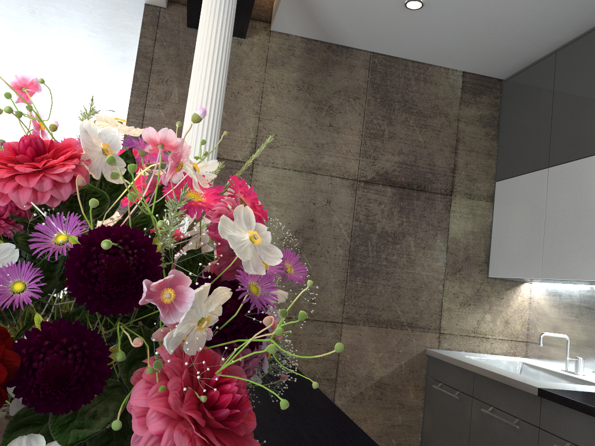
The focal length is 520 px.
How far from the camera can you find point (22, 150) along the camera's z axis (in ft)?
1.50

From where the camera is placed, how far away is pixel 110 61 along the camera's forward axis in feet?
14.9

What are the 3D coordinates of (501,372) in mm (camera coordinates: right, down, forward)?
(1142, 837, 2882)

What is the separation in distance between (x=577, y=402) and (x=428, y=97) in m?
2.36

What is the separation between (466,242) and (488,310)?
53 cm

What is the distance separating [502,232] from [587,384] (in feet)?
3.75

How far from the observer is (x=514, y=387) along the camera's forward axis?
106 inches

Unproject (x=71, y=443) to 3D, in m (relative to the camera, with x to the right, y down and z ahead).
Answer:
(-0.18, 0.17, 0.40)

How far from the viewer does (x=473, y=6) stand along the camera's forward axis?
3.03 meters

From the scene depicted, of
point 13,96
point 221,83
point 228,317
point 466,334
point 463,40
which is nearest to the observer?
point 228,317

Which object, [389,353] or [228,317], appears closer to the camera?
[228,317]

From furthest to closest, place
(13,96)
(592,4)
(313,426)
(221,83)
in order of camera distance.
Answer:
(13,96) > (592,4) > (221,83) > (313,426)

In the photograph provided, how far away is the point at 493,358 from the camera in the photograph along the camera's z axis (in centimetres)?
357

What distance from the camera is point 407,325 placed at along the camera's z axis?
3.66 m

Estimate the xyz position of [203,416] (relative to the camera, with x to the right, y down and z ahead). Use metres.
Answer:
(-0.08, 0.16, 0.43)

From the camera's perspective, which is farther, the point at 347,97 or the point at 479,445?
the point at 347,97

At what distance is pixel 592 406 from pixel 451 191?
1934mm

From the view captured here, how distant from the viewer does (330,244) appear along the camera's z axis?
359cm

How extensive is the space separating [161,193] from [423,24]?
3139 mm

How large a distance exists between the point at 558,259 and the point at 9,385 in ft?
10.7

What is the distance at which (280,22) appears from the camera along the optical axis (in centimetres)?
350

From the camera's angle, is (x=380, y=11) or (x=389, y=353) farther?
(x=389, y=353)

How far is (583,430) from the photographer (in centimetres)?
221
